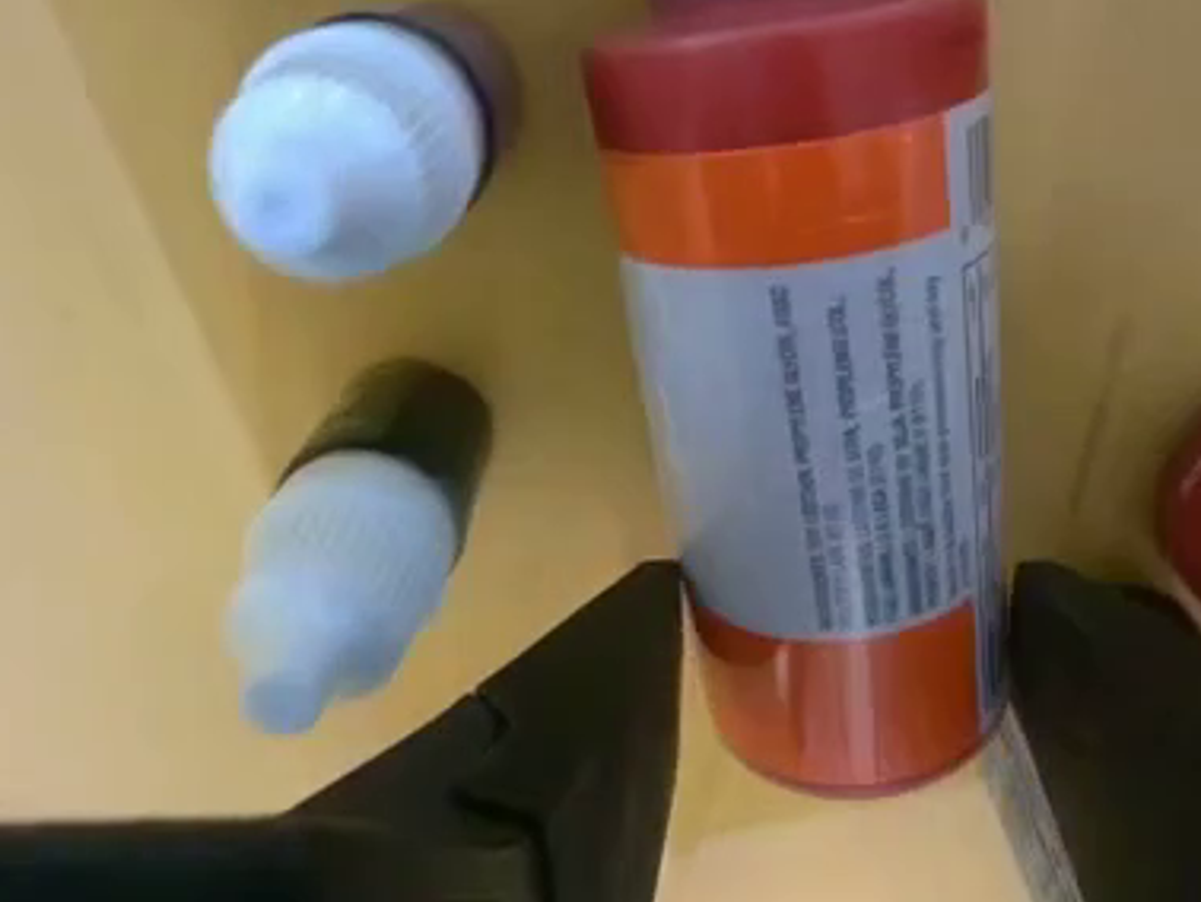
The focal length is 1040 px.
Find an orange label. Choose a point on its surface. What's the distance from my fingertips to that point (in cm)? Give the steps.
Where the fingertips would meet: pixel (850, 599), depth ≈ 10.9 cm
Orange label: pixel (811, 322), depth ≈ 7.7 cm
Forward = object depth - fingertip depth = 7.7 - 10.9 = -3.2 cm
Right of the fingertips ≈ -0.6 cm
Down from the fingertips ≈ -2.6 cm
Total distance = sqrt(forward^2 + right^2 + down^2) = sqrt((-3.2)^2 + (-0.6)^2 + (-2.6)^2) = 4.2 cm
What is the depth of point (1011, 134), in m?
0.095
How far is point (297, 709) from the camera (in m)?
0.067
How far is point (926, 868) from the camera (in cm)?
13.7
